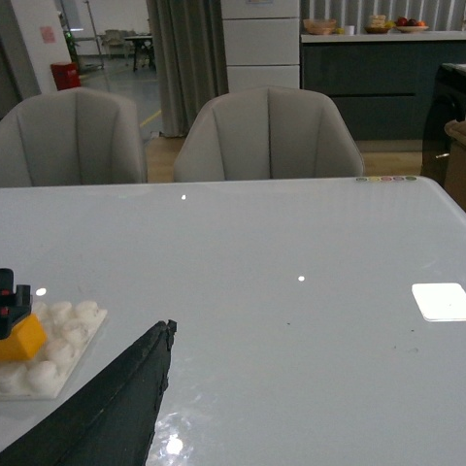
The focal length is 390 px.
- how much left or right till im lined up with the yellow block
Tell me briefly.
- Best guess: 26.7 centimeters left.
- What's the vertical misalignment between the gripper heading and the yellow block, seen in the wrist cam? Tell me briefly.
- A correction of 21.2 centimeters down.
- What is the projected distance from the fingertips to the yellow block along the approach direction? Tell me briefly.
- Close to 20.6 centimeters.
